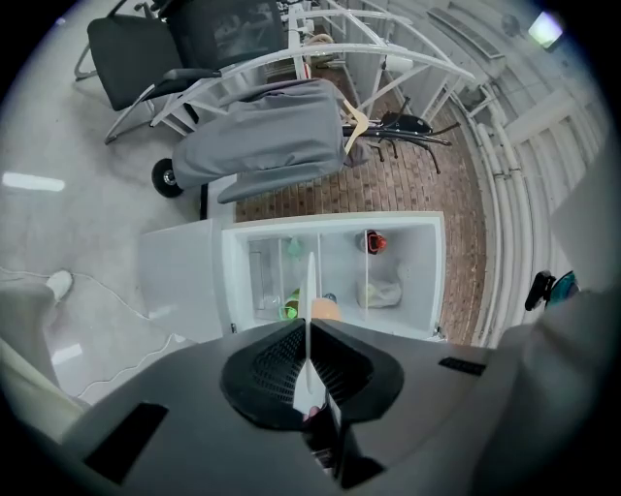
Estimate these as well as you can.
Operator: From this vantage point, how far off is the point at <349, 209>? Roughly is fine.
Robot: 99 cm.
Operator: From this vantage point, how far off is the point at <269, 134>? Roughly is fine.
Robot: 52 cm.
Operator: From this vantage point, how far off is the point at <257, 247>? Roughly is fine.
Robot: 62 cm.
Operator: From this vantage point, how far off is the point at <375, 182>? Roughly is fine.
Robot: 96 cm.
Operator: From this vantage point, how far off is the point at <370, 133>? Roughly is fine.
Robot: 55 cm.
